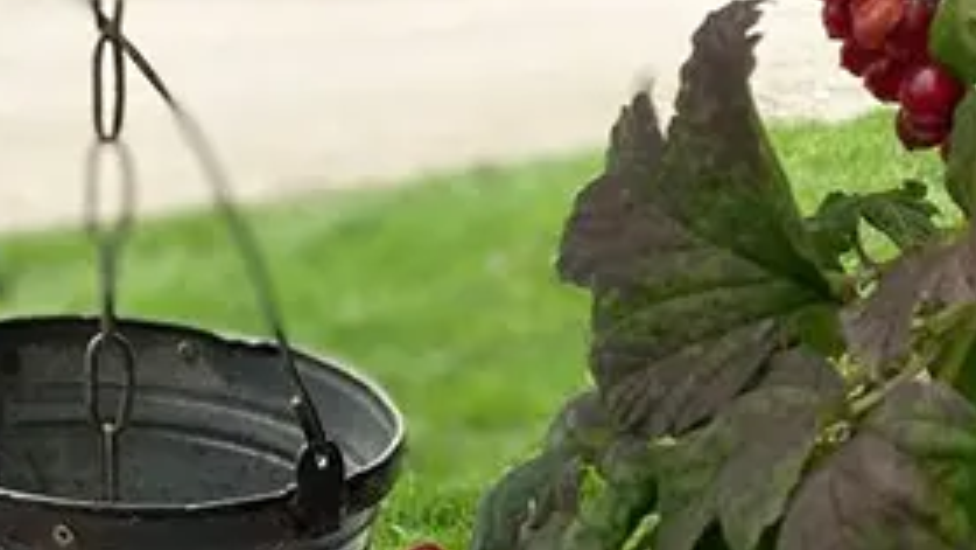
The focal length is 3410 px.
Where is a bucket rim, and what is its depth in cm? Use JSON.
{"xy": [103, 513], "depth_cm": 142.3}
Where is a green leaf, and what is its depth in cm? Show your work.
Position in the image: (690, 246)
Endpoints: (669, 432), (725, 8)
Apparent size = sqrt((725 - 669)^2 + (432 - 8)^2) = 428 px
True size ≈ 11.7 cm
Depth = focal length * true size / apparent size = 3410 * 11.7 / 428 = 93.2 cm
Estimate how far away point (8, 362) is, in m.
1.653
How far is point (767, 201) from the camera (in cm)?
93.6
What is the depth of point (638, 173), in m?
0.944
